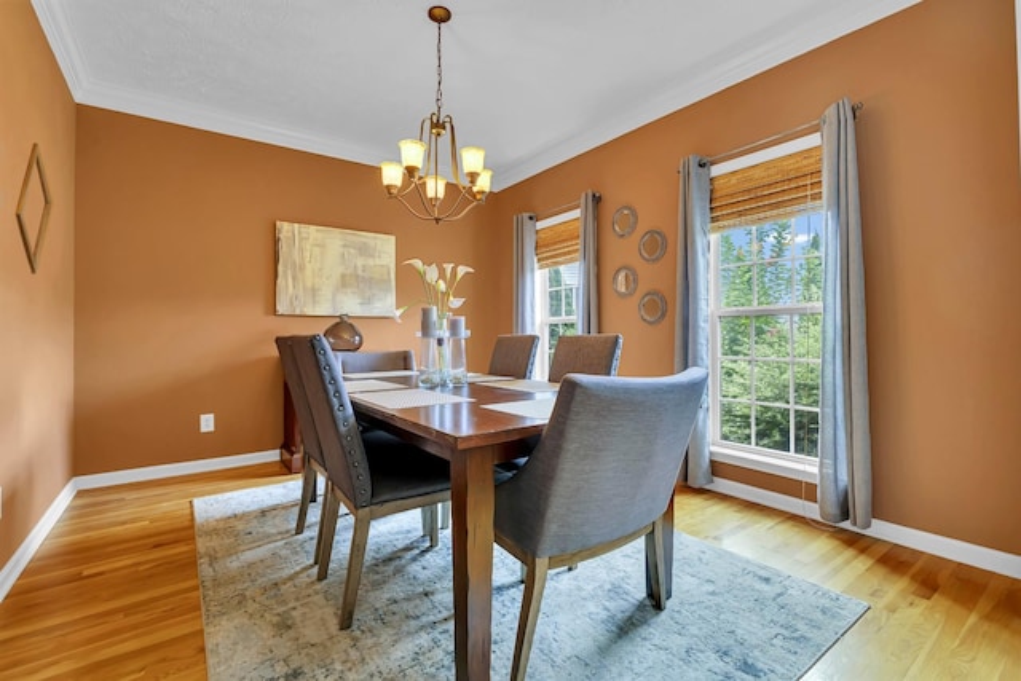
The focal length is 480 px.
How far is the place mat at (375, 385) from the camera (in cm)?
221.5
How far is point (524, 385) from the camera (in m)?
2.246
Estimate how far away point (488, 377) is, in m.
2.525
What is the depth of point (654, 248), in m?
3.217
